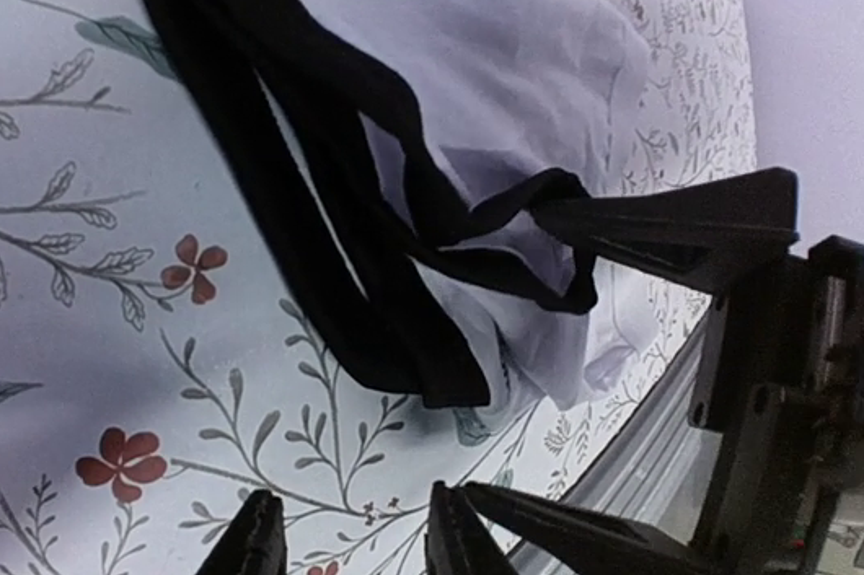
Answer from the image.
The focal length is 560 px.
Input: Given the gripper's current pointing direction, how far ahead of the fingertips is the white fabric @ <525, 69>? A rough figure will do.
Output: 12 cm
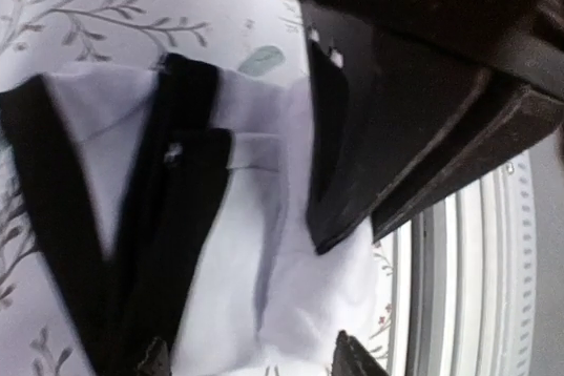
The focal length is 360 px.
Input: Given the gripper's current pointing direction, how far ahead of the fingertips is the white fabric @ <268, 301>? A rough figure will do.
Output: 3 cm
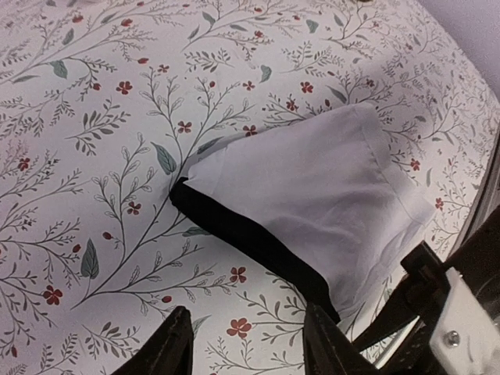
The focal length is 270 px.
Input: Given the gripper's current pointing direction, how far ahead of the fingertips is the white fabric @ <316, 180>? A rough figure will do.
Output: 16 cm
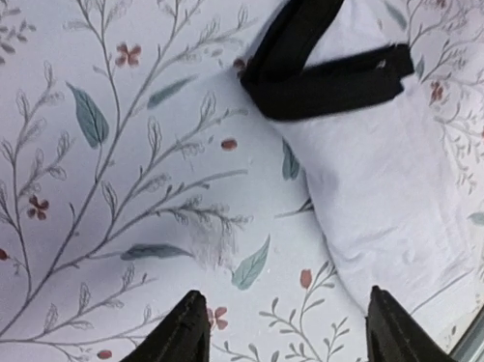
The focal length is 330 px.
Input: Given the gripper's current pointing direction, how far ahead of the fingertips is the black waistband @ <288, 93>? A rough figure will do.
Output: 8 cm
